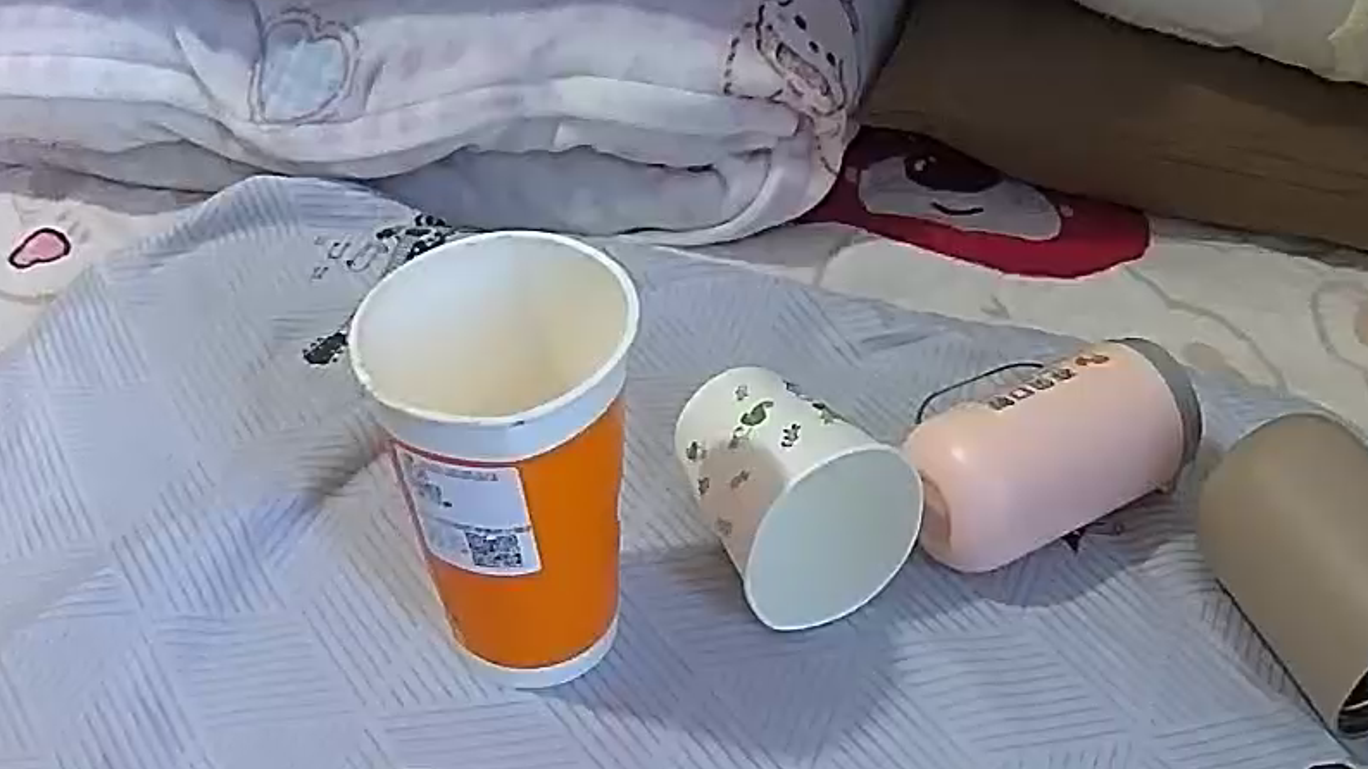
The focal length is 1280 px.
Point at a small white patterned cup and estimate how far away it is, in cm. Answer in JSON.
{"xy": [803, 499], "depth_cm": 42.1}
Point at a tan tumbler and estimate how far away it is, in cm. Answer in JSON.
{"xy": [1342, 568], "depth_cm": 42.0}
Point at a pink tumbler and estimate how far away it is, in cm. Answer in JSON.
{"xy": [1049, 456], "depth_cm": 45.9}
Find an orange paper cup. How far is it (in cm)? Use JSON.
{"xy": [518, 461], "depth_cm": 33.9}
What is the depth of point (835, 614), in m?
0.459
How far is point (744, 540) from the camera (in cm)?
42.7
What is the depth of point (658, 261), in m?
0.603
